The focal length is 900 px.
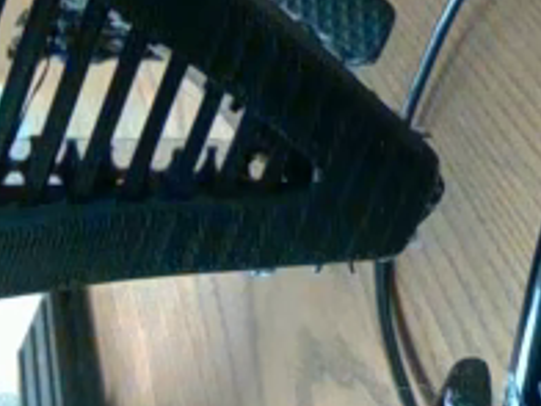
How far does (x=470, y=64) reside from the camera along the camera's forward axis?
11.07 inches

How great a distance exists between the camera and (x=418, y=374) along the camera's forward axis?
0.910 feet

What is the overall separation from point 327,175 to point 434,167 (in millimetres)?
13

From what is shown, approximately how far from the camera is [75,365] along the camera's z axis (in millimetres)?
545

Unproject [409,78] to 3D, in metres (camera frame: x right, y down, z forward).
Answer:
(0.049, -0.043, 0.311)

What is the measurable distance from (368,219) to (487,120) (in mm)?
167

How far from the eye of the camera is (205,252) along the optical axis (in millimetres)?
112

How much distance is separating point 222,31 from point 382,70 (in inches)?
9.37

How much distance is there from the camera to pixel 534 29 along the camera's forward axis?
256 mm

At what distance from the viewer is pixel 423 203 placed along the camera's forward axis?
0.365 feet

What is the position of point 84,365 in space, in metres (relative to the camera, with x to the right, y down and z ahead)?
(-0.097, 0.088, 0.545)

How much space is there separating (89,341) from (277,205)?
47.1 cm

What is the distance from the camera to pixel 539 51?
25.1 cm

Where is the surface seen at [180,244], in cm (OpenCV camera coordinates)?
(-1.0, 0.5, 11.1)

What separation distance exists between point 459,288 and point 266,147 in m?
0.170

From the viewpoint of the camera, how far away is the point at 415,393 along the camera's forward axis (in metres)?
0.277

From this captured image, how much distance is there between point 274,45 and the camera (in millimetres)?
99
